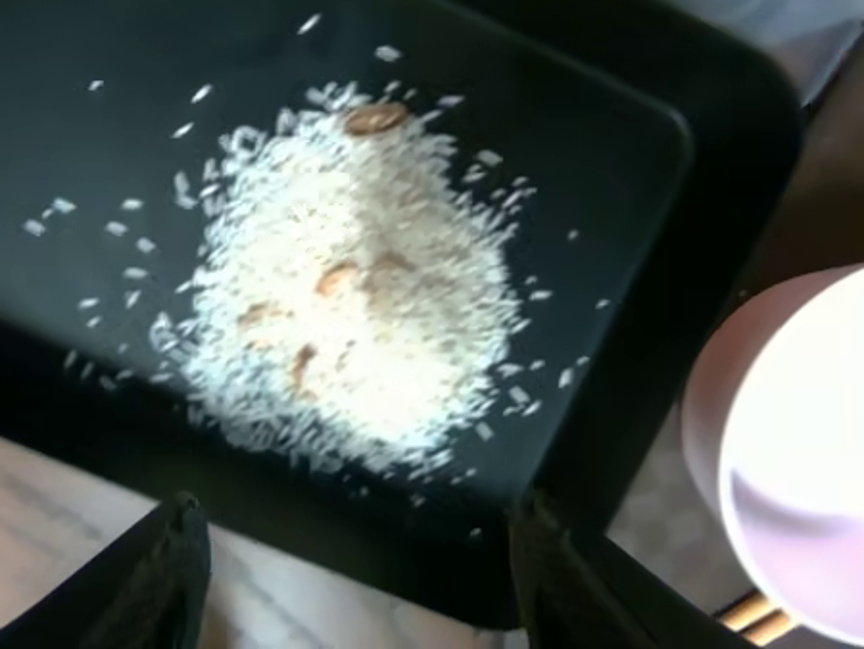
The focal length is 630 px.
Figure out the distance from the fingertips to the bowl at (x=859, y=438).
225 millimeters
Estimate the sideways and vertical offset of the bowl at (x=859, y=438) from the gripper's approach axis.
184 millimeters to the right, 70 millimeters down
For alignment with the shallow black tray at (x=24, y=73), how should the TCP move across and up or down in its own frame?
108 millimeters to the left, 51 millimeters up
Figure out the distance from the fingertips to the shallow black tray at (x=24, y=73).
188 millimeters
